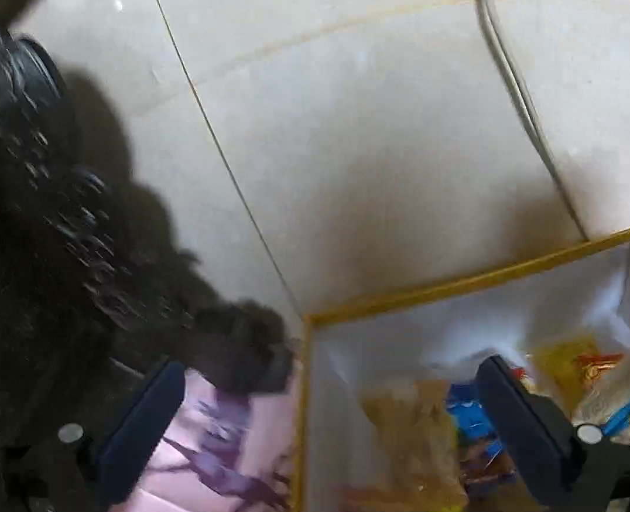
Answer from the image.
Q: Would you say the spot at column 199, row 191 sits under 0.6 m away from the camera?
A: Yes.
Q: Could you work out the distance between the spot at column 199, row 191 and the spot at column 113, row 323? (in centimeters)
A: Approximately 19.5 cm.
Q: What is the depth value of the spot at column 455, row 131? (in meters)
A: It's about 0.270 m away.
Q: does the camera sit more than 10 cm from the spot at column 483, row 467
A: Yes.
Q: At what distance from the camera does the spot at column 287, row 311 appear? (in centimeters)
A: Depth: 43.3 cm.
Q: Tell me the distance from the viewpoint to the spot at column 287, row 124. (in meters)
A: It's 0.294 m away.
